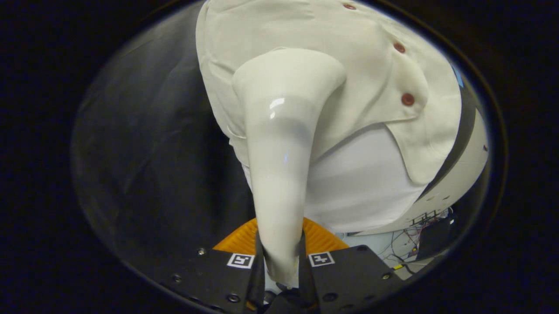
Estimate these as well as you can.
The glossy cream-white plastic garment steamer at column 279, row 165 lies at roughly 89 millimeters from the camera.
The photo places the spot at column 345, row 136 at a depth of 150 millimeters.
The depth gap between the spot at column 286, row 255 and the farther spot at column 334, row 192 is 127 millimeters.
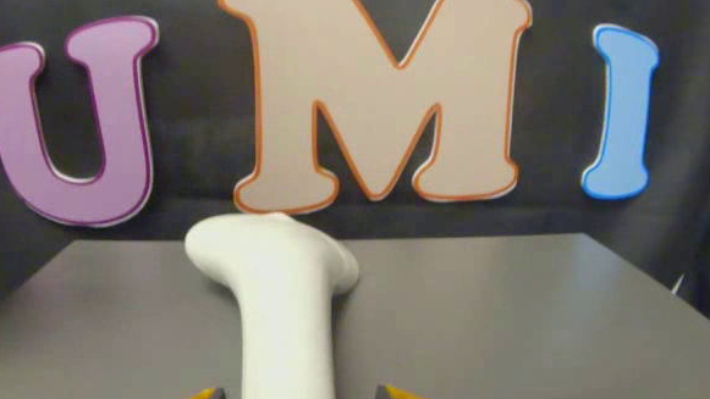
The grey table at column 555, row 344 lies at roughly 198 millimeters from the camera.
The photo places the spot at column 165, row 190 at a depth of 464 millimeters.
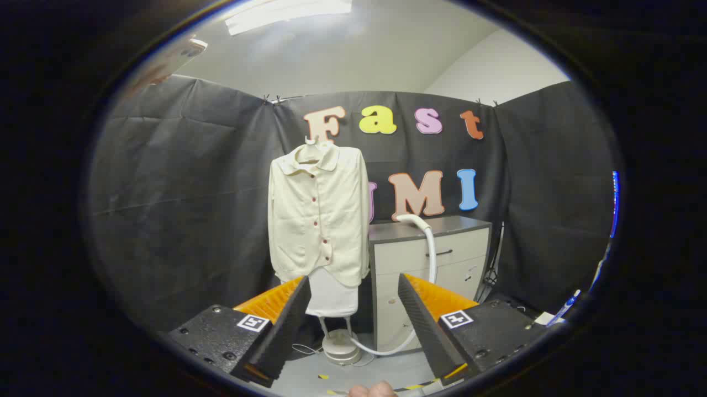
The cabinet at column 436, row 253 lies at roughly 616 millimeters from the camera.
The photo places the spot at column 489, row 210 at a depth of 1013 millimeters.
